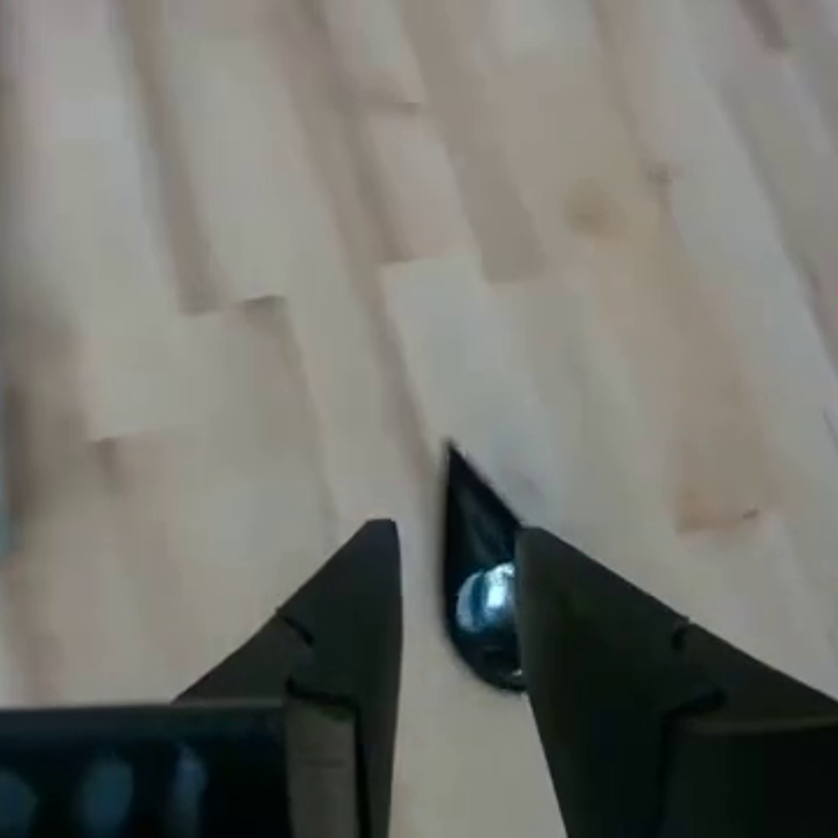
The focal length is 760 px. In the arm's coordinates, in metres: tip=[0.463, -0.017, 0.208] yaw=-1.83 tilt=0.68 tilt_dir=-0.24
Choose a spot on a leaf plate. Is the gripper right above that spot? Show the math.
Leaf plate: pixel (478, 599)
Going straight down, the gripper lands at: (432, 635)
Offset right in the picture ≈ 0.018 m
Offset up in the picture ≈ 0.013 m
Picture right, in the arm's axes = (cos(yaw), sin(yaw)) = (cos(-1.83), sin(-1.83)) = (-0.256, -0.967)
Picture up, in the arm's axes = (-sin(yaw), cos(yaw)) = (0.967, -0.256)
Move = offset right × picture right + offset up × picture up = 0.018 × (-0.256, -0.967) + 0.013 × (0.967, -0.256) = (0.008, -0.021) m
Target = tip + move = (0.463, -0.017) + (0.008, -0.021) = (0.471, -0.038) m
Length of the move = √(0.008² + (-0.021)²) = 0.022 m
Lined up (within 0.02 m)? 0.022 ≥ 0.02, so no
